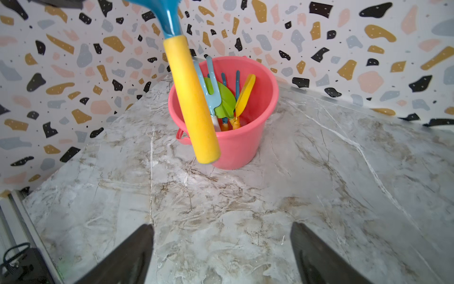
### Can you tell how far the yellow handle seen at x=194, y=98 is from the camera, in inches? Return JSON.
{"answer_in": 5.2}

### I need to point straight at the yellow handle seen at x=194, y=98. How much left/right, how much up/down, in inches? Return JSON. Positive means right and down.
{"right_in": -1.0, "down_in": -2.3}

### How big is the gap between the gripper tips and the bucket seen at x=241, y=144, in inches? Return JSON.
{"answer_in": 8.2}

